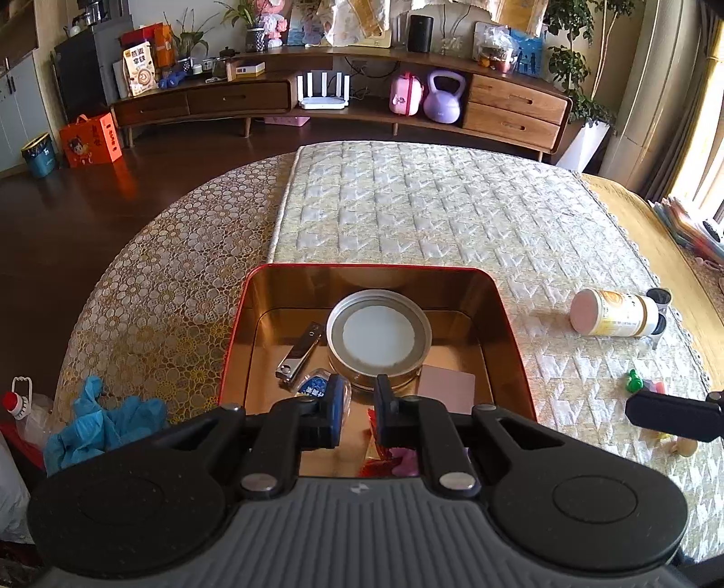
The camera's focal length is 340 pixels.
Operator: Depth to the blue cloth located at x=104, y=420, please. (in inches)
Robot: 7.3
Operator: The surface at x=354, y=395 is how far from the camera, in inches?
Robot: 9.4
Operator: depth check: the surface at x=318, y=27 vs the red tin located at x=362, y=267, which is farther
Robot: surface at x=318, y=27
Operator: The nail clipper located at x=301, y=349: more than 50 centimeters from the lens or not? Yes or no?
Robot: no
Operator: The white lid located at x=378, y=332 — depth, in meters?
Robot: 0.245
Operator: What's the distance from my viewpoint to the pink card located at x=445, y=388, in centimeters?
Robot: 22.7
